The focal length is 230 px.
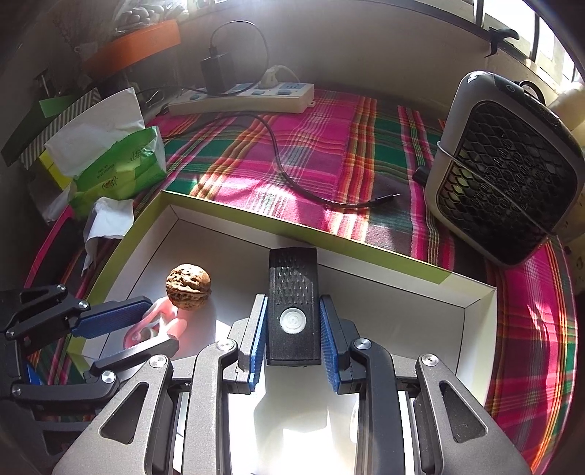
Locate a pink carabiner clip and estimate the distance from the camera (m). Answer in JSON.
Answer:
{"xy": [153, 323], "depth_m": 0.115}

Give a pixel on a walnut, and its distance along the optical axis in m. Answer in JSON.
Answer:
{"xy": [188, 287], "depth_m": 0.118}

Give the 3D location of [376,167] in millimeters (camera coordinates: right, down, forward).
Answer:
(84, -77, 201)

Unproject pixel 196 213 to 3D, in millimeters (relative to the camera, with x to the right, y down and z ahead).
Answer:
(-69, -23, 155)

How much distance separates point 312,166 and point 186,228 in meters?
0.126

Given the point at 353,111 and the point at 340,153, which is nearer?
the point at 340,153

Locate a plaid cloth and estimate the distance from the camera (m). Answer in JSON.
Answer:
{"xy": [329, 145], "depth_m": 0.223}

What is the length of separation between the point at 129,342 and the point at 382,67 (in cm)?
51.0

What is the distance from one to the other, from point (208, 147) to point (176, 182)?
6.4 cm

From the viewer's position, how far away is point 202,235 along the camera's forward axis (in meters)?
0.164

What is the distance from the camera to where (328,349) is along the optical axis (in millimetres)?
84

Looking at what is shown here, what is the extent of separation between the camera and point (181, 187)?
0.653 ft

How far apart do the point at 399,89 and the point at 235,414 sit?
506mm

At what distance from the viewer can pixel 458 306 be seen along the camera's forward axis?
119mm

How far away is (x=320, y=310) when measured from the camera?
10.8cm

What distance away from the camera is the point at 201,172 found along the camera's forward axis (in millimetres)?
209

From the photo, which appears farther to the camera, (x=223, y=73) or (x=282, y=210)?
(x=223, y=73)

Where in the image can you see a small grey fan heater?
[508,168]

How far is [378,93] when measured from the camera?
12.89 inches

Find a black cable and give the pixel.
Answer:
(292, 182)

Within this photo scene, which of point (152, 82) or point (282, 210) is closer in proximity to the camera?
point (282, 210)

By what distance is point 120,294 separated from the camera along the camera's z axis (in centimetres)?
13.0
